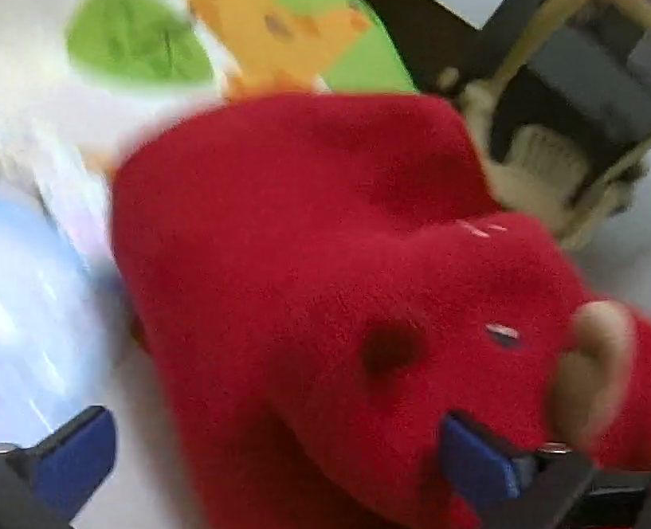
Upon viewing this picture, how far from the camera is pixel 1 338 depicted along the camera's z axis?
0.21m

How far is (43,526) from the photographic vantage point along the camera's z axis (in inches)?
2.73

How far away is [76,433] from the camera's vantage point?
0.12 m

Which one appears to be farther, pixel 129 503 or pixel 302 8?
pixel 302 8

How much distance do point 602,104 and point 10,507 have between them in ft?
4.11

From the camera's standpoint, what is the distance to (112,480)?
0.20m

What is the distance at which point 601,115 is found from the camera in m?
1.12

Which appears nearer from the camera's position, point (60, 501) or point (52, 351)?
point (60, 501)

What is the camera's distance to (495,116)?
3.653 feet

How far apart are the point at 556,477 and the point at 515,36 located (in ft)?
3.28

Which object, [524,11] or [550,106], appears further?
[550,106]

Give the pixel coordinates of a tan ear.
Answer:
(596, 360)

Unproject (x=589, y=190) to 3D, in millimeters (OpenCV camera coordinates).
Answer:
(592, -165, 1237)

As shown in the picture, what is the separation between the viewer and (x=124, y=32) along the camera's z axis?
18.08 inches

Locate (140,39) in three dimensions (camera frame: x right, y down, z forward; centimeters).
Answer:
(-15.6, -19.6, 47.2)

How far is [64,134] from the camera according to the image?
332mm

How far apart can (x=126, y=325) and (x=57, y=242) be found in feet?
0.18

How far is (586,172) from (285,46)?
842mm
